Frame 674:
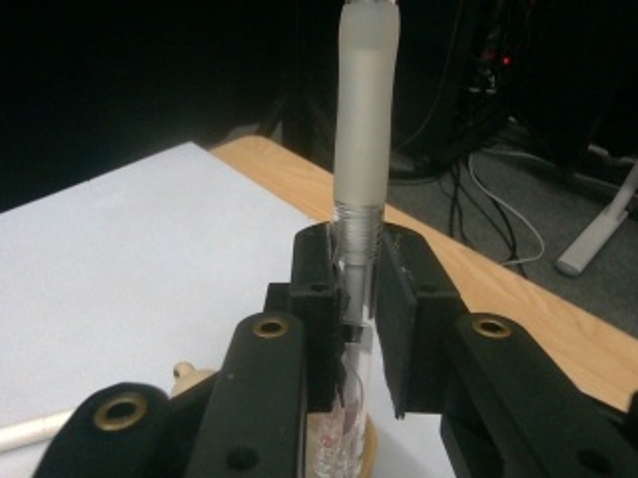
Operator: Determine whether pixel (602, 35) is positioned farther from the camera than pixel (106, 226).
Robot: yes
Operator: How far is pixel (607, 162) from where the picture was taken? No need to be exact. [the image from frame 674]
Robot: 175 centimeters
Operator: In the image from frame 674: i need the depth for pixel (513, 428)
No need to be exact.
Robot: 5 centimeters
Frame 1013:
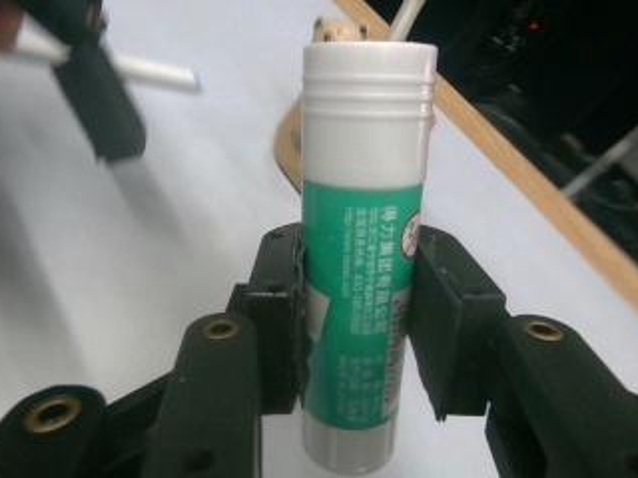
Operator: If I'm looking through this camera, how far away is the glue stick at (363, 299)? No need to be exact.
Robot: 9 centimeters
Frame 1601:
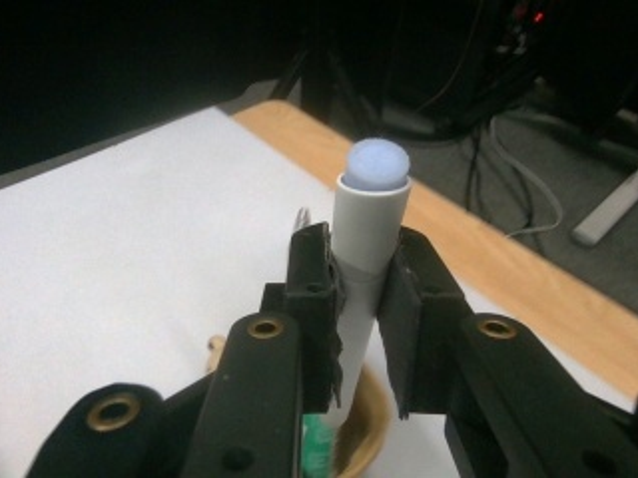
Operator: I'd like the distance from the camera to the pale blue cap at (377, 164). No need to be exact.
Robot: 8 centimeters
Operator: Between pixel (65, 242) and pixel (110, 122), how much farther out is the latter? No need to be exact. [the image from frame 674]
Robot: 49 centimeters
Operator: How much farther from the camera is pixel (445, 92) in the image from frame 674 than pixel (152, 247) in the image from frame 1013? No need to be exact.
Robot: 113 centimeters
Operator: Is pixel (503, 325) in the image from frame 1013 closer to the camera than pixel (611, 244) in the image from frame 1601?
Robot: yes
